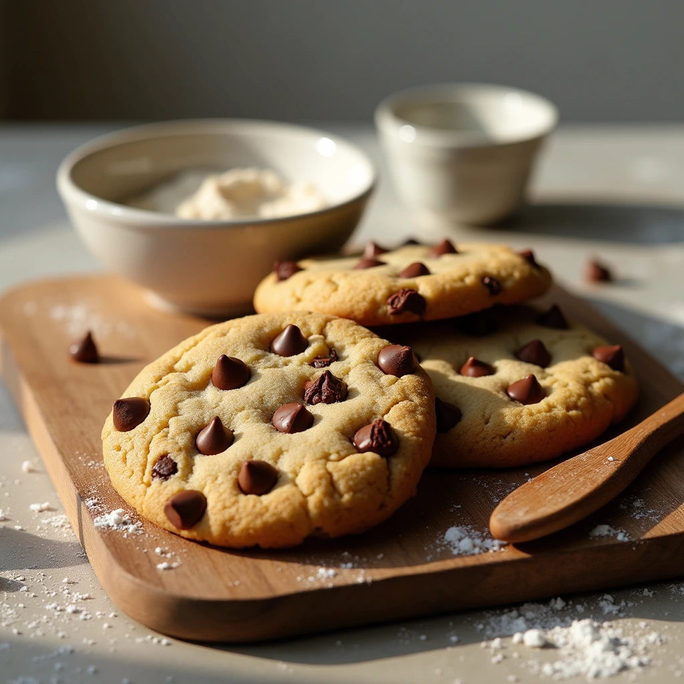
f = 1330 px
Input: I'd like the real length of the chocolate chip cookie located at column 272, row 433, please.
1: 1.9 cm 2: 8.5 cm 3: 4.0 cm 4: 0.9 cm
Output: 2: 8.5 cm
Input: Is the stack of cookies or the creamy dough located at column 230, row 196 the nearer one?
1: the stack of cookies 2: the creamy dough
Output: 1: the stack of cookies
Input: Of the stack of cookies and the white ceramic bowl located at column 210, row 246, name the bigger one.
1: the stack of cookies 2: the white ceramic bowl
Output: 1: the stack of cookies
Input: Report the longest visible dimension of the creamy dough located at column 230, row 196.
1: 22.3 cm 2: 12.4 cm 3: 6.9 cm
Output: 3: 6.9 cm
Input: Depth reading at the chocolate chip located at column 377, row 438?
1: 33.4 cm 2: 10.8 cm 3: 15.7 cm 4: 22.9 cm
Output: 1: 33.4 cm
